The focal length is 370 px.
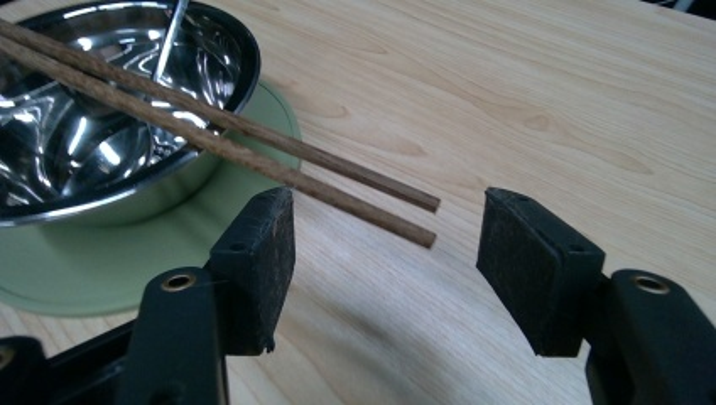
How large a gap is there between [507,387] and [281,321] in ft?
0.286

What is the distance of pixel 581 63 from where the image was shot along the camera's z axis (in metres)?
0.247

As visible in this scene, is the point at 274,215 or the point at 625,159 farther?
the point at 625,159

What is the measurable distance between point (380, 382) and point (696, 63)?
0.972ft

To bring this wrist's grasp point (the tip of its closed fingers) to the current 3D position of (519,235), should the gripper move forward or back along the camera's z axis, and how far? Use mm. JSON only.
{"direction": "back", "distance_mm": 30}

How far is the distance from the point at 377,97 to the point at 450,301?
0.132 meters

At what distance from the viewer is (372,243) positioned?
0.164m

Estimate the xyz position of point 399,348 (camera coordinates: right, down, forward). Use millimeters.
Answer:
(16, 55, 138)

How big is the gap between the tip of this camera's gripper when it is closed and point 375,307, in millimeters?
50

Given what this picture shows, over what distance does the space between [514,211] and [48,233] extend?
18.8cm

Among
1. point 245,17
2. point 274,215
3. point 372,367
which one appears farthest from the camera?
point 245,17

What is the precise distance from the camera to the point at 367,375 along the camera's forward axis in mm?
133

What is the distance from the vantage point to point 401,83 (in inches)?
9.18

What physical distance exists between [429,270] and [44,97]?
0.187 m

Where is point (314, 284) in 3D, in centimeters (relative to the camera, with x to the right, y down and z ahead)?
(-1.8, 3.4, 15.3)

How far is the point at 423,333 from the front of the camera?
0.142m

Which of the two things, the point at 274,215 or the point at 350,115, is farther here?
the point at 350,115

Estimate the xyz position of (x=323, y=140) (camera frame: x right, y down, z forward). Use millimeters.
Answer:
(-19, -34, 203)

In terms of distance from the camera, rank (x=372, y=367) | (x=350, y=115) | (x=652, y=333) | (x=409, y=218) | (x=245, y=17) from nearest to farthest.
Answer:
(x=652, y=333)
(x=372, y=367)
(x=409, y=218)
(x=350, y=115)
(x=245, y=17)

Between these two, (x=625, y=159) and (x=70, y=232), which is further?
(x=625, y=159)

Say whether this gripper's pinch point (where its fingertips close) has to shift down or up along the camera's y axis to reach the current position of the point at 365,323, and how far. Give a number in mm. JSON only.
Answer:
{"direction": "down", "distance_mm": 41}

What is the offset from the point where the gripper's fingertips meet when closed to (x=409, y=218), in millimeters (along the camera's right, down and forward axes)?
(16, 1, 61)

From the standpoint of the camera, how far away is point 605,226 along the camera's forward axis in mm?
172

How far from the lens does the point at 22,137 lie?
15.5 cm

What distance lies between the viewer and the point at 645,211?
17.7cm

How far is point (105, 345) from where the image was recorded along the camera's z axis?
63 millimetres

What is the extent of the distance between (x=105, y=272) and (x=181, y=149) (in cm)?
6.5
